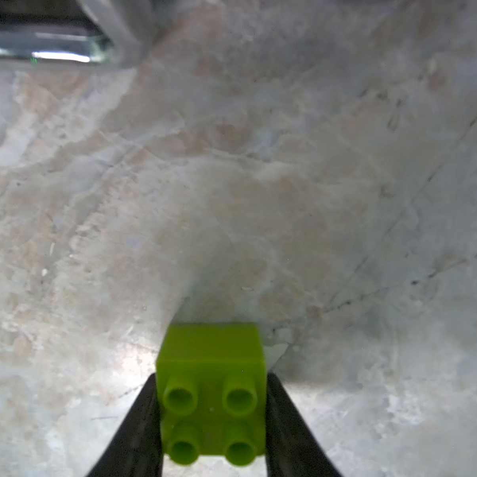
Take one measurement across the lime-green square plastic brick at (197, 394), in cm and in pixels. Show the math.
Real size ≈ 3.1 cm
Edges: (158, 394), (265, 394)
Apparent size = 265 - 158 = 107 px
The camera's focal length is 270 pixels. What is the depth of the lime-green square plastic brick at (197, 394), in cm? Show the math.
Distance from the camera = focal length × real size / apparent size = 270 × 3.1 / 107 = 7.8 cm
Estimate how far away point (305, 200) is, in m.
0.08
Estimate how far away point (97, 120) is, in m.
0.08
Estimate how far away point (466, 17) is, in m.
0.07
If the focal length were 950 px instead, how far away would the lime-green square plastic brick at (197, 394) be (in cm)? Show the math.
Distance from the camera = focal length × real size / apparent size = 950 × 3.1 / 107 = 27.5 cm
